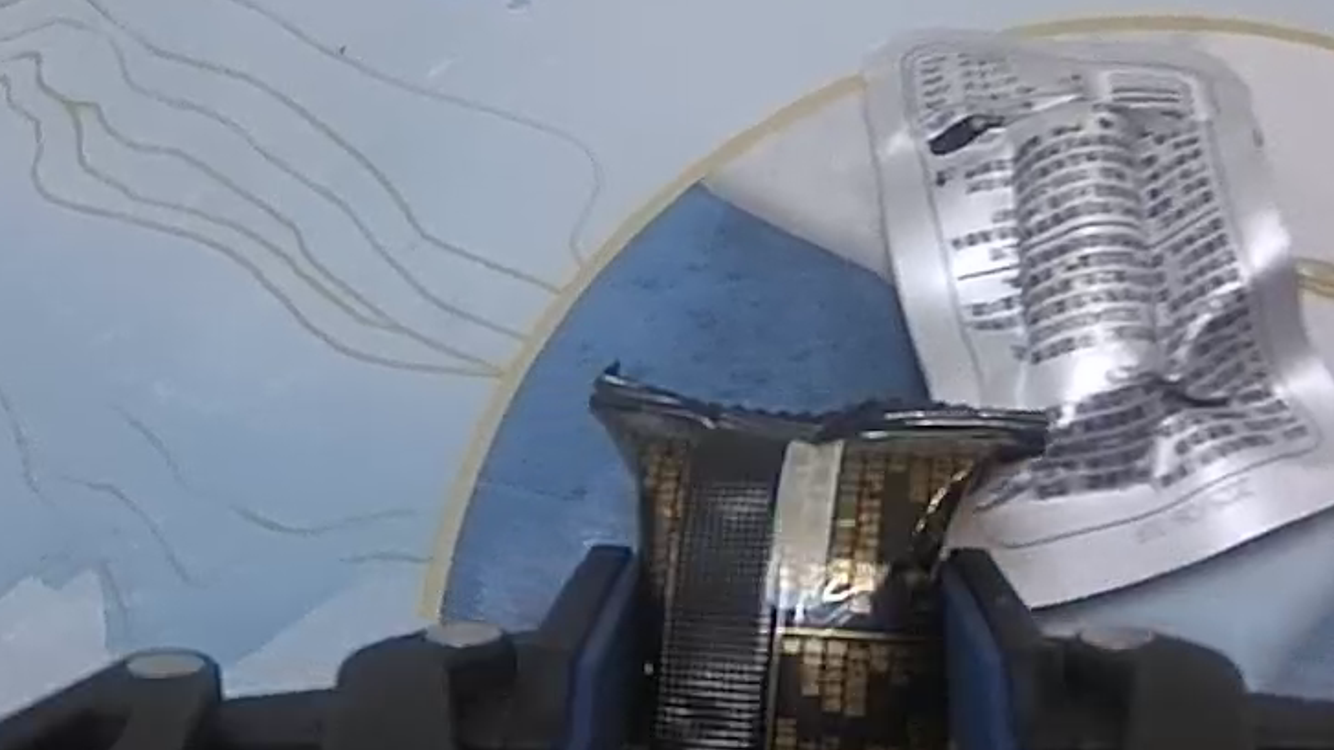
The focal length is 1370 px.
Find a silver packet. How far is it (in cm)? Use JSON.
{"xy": [1085, 235], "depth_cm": 20.5}
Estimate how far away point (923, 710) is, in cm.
13.2
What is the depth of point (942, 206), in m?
0.22
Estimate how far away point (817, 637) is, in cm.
13.4
